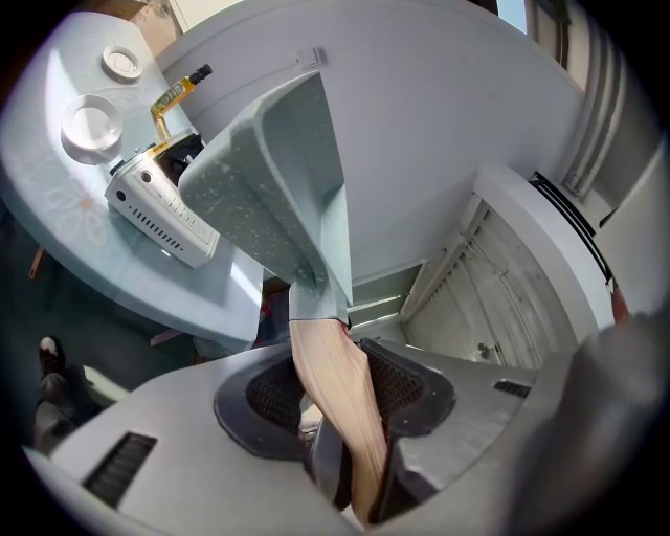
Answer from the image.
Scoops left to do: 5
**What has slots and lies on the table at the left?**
It is a white, box-shaped device with dark slots along its side.

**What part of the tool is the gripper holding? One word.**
Handle

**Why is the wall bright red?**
It isn't red; it's pale grey-white.

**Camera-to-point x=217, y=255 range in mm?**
391 mm

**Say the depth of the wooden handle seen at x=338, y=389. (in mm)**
67 mm

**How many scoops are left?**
5 scoops

